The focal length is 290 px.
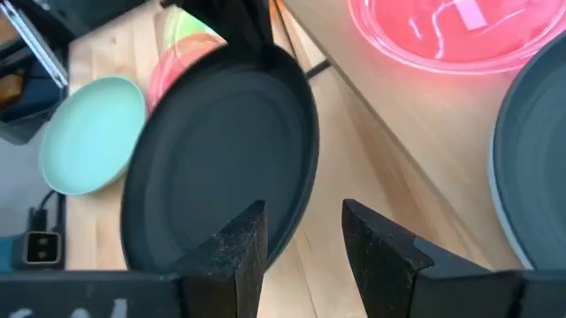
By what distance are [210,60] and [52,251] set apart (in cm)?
36.9

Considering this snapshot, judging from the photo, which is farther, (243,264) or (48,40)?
(48,40)

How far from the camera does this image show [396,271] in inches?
2.64

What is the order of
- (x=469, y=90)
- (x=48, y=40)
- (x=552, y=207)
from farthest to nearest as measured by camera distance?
(x=48, y=40) > (x=469, y=90) > (x=552, y=207)

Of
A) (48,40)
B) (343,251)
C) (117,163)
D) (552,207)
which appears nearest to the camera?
(552,207)

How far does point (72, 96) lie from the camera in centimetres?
49.5

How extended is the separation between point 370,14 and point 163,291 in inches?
9.54

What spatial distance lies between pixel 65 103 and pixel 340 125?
46.7 cm

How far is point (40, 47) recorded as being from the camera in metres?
0.522

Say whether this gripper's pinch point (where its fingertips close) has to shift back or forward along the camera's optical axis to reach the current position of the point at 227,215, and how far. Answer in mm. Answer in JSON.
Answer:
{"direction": "forward", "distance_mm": 95}

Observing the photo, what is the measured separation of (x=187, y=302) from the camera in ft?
0.118

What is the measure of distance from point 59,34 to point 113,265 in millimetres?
483

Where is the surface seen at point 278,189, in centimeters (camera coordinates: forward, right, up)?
(18.6, -0.2, -1.9)

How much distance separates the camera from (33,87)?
3.408 feet

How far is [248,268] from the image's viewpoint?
0.225ft

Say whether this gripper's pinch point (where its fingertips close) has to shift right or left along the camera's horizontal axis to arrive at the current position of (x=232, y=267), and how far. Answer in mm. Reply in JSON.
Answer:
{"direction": "left", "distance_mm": 21}

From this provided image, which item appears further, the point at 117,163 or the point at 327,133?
the point at 117,163

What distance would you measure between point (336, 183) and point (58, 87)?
55.5cm

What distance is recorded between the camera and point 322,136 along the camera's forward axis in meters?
0.363

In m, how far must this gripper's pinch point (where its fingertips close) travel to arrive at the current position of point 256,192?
0.091

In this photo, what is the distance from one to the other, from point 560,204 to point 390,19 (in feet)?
0.522

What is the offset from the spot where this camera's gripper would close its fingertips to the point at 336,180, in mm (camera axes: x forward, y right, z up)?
(230, 55, -5)

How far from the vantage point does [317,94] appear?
38.4 centimetres

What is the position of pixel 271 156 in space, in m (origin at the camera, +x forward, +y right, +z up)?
(0.199, -0.006, 0.002)

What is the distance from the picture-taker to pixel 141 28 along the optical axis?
21.00 inches

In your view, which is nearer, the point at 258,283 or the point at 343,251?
the point at 258,283

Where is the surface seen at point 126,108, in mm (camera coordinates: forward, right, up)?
(465, -251, 85)
